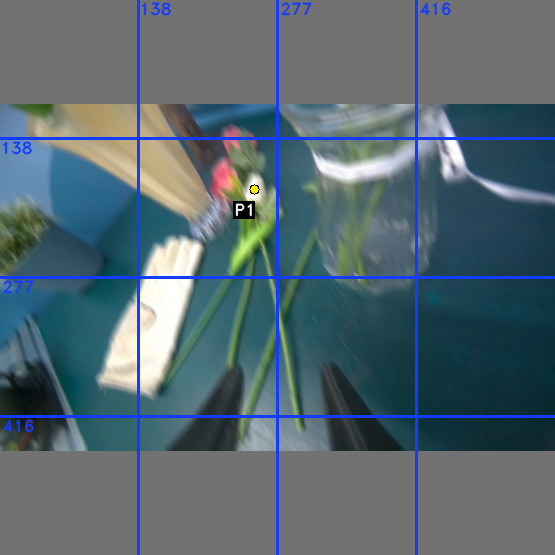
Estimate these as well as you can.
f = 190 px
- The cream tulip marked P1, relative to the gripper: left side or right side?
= left
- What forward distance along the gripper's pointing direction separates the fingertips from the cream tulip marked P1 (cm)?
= 28.6
